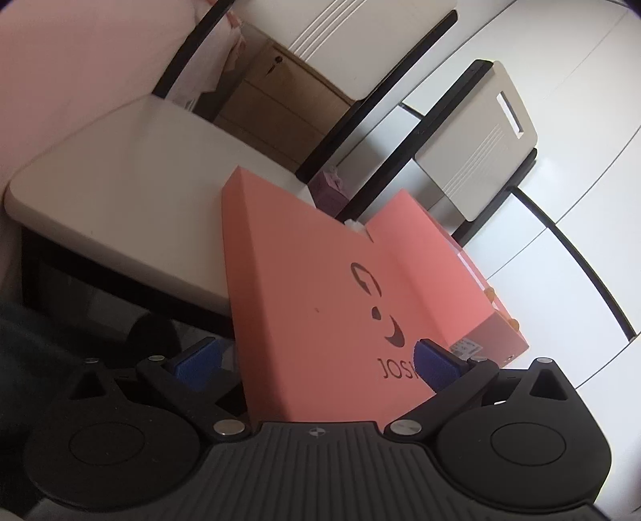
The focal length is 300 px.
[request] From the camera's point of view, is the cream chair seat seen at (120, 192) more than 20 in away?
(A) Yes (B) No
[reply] B
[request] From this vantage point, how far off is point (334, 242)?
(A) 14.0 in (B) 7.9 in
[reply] A
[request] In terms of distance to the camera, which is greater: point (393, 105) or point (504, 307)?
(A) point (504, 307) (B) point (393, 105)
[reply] B
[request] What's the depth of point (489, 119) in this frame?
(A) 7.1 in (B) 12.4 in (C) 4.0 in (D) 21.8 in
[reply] D
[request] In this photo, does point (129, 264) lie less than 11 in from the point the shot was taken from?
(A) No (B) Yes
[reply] B
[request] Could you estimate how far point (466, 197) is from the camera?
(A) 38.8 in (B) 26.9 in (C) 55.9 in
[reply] B
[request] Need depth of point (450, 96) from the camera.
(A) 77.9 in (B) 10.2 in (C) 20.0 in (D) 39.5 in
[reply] C
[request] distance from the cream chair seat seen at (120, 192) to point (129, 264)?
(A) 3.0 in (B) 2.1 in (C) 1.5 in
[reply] A
